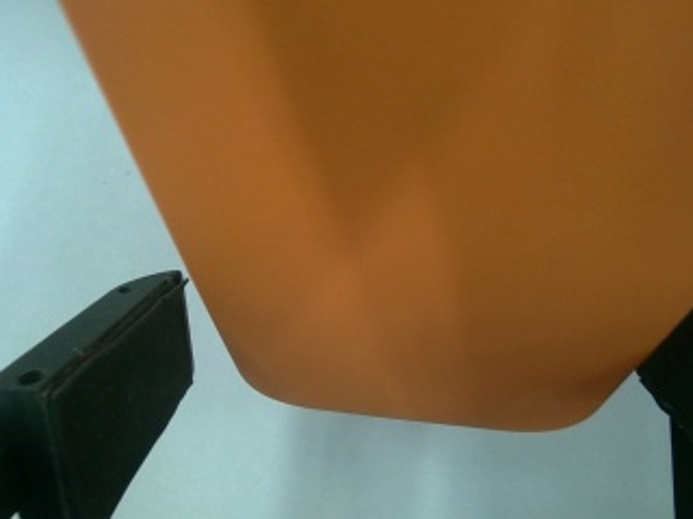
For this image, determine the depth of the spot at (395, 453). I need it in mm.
That's 149 mm.
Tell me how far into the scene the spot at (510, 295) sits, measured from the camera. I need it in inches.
Close to 2.5 in.
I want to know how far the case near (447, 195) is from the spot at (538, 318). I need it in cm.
Roughly 2.7 cm in a straight line.
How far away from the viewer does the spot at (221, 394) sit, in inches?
Close to 6.3 in.
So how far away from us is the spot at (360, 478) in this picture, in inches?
About 5.8 in from the camera.
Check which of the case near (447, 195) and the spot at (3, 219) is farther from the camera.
The spot at (3, 219) is further.
